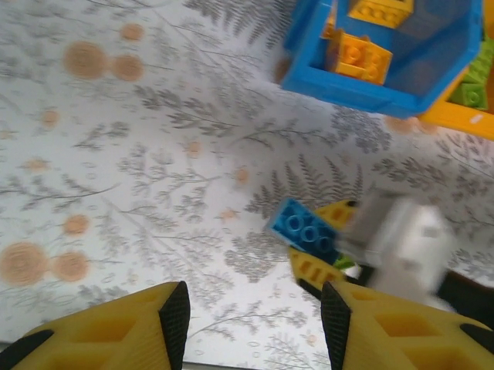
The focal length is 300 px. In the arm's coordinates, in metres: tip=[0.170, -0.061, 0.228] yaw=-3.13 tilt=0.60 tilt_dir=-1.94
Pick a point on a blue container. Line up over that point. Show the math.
Blue container: pixel (436, 42)
Spot straight below the gripper: (202, 241)
Error right in the picture ≈ 0.227 m
Error up in the picture ≈ 0.194 m
Picture right, in the arm's axes = (cos(yaw), sin(yaw)) = (cos(-3.13), sin(-3.13)) = (-1.000, -0.012)
Picture up, in the arm's axes = (-sin(yaw), cos(yaw)) = (0.012, -1.000)
Move = error right × picture right + error up × picture up = 0.227 × (-1.000, -0.012) + 0.194 × (0.012, -1.000) = (-0.225, -0.197) m
Target = tip + move = (0.170, -0.061) + (-0.225, -0.197) = (-0.055, -0.258) m
Length of the move = √((-0.225)² + (-0.197)²) = 0.299 m
Lined up before the move (within 0.02 m)? 0.299 ≥ 0.02, so no
